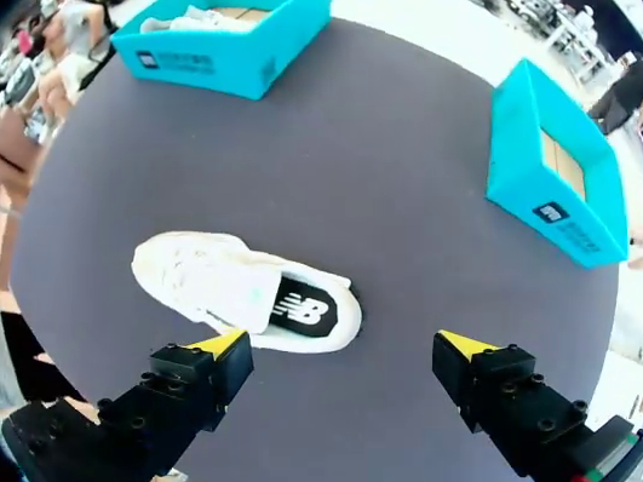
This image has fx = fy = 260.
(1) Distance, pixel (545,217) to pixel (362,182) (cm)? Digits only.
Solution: 32.5
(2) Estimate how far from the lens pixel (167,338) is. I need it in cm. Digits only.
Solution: 29.7
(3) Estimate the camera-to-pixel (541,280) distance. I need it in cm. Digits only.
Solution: 34.1
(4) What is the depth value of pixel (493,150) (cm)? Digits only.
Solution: 37.0
